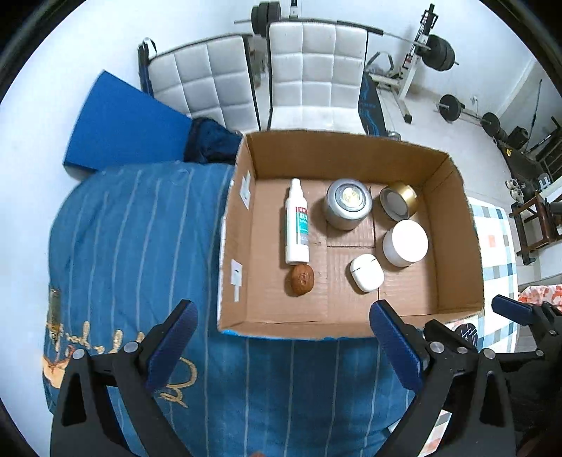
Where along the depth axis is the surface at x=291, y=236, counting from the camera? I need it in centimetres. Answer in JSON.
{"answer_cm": 29.3}
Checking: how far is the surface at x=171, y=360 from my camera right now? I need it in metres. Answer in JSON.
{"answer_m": 0.073}
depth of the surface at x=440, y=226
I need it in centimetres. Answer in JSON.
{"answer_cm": 29.0}
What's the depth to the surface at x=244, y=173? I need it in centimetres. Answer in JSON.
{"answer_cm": 28.0}
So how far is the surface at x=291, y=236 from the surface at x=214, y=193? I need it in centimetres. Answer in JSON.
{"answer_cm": 15.7}
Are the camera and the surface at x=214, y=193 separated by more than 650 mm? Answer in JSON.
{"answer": false}
